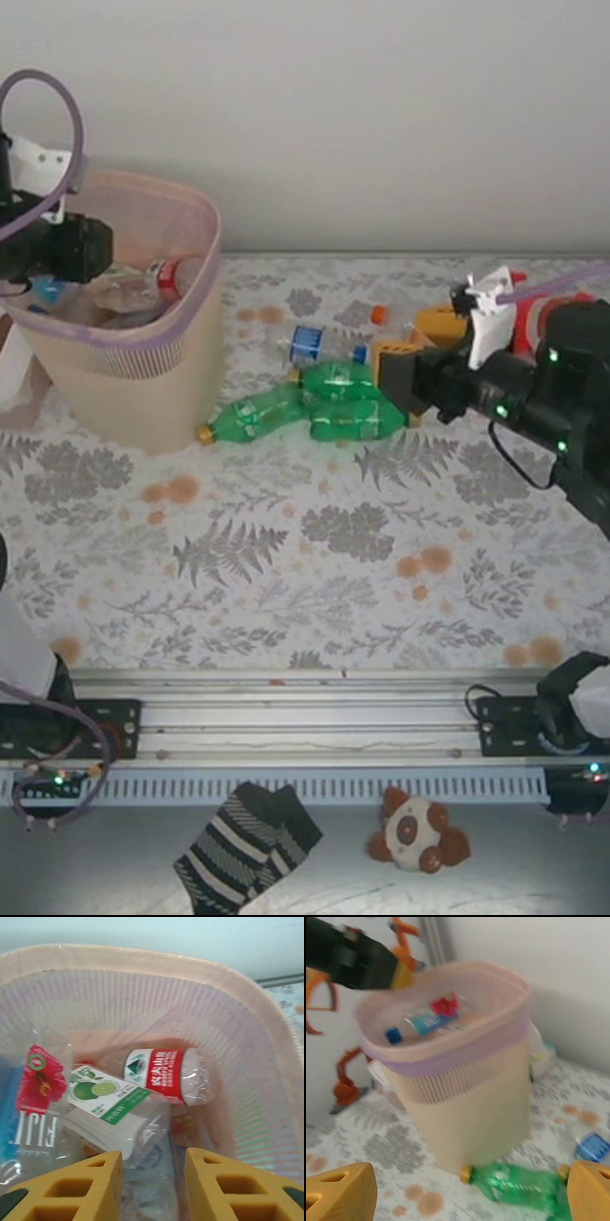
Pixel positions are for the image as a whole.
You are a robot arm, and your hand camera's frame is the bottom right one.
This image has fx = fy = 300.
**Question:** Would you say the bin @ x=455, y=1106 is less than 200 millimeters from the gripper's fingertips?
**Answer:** no

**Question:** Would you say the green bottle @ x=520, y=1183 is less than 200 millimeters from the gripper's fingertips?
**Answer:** no

